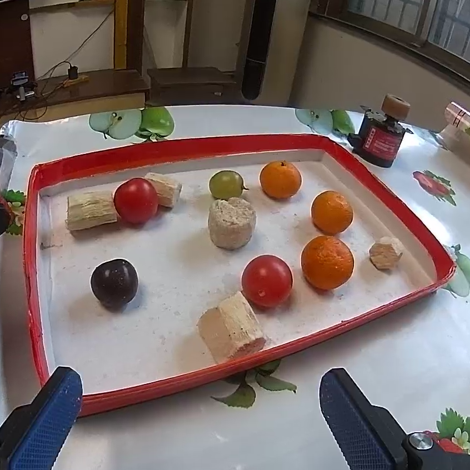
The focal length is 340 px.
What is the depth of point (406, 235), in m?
0.265
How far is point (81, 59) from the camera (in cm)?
166.8
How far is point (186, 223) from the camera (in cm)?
25.9
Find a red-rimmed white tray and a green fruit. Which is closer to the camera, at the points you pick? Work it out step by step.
Red-rimmed white tray: pixel (139, 353), depth ~ 18.5 cm
Green fruit: pixel (225, 185), depth ~ 26.6 cm
Depths: 18.5 < 26.6
Answer: red-rimmed white tray
